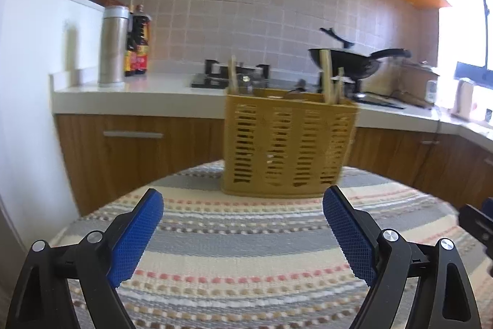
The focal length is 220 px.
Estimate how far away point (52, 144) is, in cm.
38.7
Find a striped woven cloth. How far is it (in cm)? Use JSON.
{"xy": [243, 253], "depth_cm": 21.4}
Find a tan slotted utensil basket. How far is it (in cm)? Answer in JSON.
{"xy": [289, 142], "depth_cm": 28.5}
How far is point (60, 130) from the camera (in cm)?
40.9
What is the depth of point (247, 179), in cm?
30.8
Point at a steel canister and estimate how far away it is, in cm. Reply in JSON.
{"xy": [112, 45], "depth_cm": 43.5}
